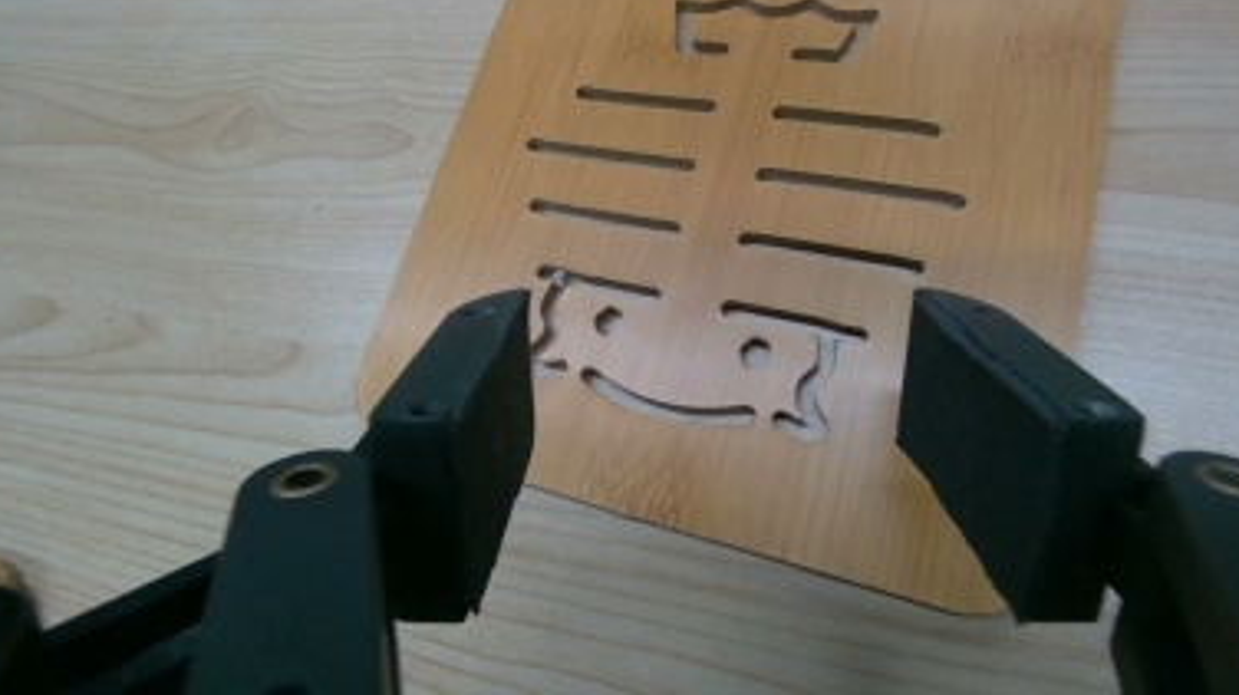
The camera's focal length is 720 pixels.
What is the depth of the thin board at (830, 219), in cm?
15.9
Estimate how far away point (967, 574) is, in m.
0.120
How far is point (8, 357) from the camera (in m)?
0.195
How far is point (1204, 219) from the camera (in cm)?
13.0
